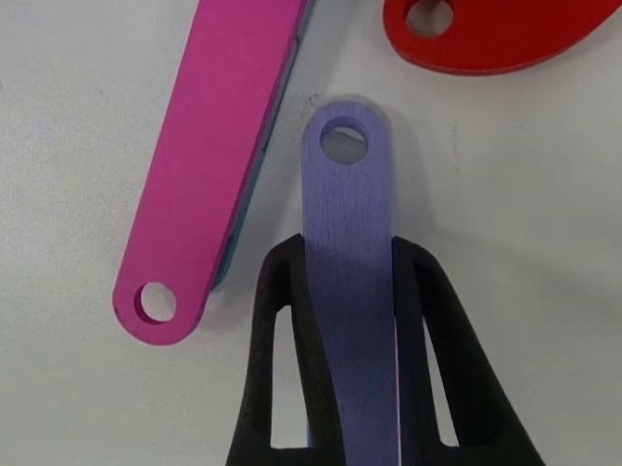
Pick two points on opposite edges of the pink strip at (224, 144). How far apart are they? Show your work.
Actual size ≈ 2.2 cm
Edge pixels: (161, 126), (265, 156)
Apparent size = sqrt((265 - 161)^2 + (156 - 126)^2) = 108 px
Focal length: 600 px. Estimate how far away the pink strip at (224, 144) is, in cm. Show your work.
Distance = focal length * actual size / apparent size = 600 * 2.2 / 108 = 12.2 cm
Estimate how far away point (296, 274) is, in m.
0.113
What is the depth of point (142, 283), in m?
0.132
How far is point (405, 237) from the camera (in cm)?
13.4
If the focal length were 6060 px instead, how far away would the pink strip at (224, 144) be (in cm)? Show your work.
Distance = focal length * actual size / apparent size = 6060 * 2.2 / 108 = 123.4 cm
